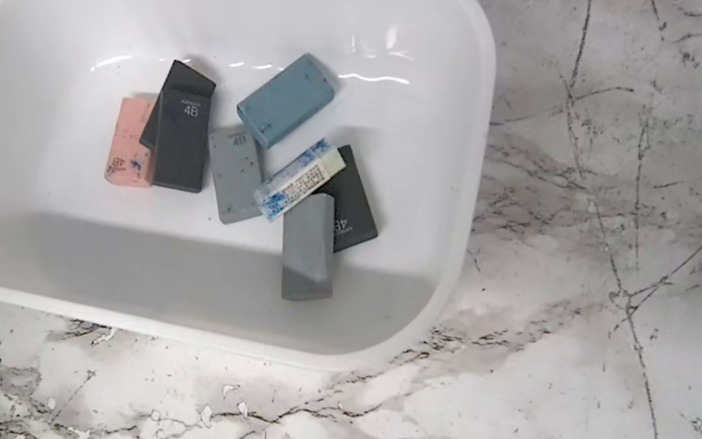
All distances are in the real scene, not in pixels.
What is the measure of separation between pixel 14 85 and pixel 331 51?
0.165 m

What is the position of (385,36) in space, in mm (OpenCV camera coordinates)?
(14, -78, 311)

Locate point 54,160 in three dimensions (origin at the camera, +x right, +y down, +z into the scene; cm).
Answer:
(-17.2, -3.1, 34.6)

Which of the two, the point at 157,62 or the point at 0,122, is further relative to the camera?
the point at 157,62

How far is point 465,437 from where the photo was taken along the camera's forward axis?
0.890 ft

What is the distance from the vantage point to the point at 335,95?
0.333 meters

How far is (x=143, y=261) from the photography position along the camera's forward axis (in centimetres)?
31.9

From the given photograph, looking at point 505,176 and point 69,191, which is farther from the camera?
point 69,191

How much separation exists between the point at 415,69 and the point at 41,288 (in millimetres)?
214

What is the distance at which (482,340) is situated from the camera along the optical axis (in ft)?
0.935

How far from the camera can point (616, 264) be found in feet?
0.952

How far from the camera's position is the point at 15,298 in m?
0.250

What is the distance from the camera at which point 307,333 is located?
29.2cm

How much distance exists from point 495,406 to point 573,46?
0.554ft

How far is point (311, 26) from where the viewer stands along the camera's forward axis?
1.041ft

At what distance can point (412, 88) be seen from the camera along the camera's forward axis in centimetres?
32.5

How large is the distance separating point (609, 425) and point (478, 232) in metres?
0.098

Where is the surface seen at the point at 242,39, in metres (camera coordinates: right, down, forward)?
(-0.059, -0.085, 0.335)

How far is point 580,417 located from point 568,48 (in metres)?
0.167

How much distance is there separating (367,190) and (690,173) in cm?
14.4

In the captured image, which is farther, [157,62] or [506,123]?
[157,62]
